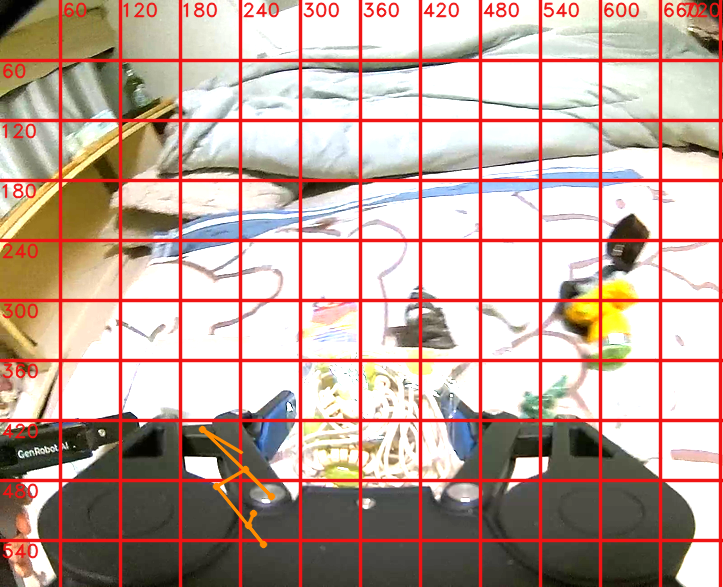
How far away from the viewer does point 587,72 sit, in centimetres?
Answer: 47.5 cm
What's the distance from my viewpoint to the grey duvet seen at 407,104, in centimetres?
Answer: 59.0 cm
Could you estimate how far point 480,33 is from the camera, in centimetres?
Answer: 65.8 cm
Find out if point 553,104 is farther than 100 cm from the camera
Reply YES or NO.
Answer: NO
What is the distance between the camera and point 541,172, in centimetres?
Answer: 49.2 cm
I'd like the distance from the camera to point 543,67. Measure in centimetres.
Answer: 51.8 cm
